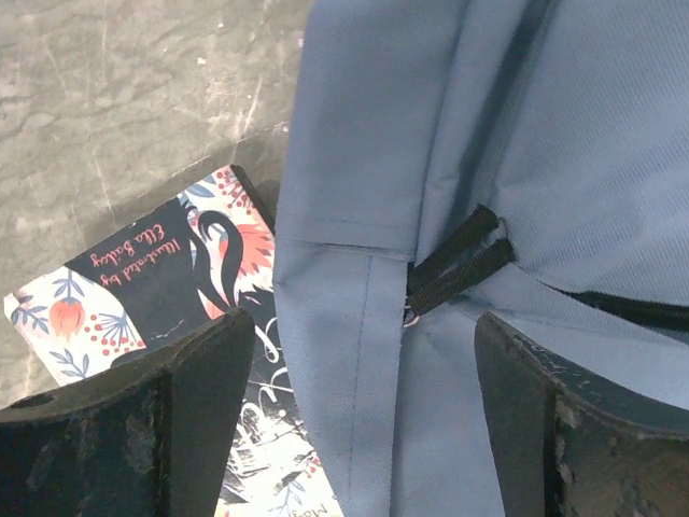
Camera distance of the zip pulls located at (x=460, y=265)? Answer: 18.0 centimeters
What's the depth to point (x=607, y=433)? Answer: 5.9 centimeters
Is point (x=324, y=427) nearer to the camera than point (x=550, y=227), or the other way round? Answer: point (x=550, y=227)
What is the distance between the camera and point (x=145, y=249)? Answer: 23.8 centimeters
